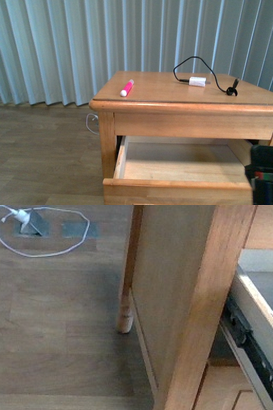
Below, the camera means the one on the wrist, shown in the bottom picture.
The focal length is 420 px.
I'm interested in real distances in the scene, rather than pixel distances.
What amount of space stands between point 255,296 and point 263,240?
0.054 metres

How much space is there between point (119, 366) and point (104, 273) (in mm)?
352

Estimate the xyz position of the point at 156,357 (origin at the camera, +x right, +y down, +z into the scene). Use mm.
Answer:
(27, 74, 646)

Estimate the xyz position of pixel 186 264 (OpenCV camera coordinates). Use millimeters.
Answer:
(52, -46, 465)

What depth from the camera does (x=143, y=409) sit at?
2.583ft

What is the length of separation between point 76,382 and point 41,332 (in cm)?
16.4

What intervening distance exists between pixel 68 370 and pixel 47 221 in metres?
0.676

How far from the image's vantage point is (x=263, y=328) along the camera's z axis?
0.408m

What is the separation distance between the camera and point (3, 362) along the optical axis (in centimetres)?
82.4

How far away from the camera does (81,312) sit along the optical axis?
3.262 ft

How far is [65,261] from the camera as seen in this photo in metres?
1.164

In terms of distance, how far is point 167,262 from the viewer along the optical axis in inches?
22.36

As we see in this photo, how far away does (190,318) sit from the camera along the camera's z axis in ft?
1.523

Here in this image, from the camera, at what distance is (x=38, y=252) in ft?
3.872

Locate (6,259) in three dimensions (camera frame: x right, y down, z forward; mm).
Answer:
(-359, -134, 1131)

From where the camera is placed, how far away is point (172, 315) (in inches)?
21.26
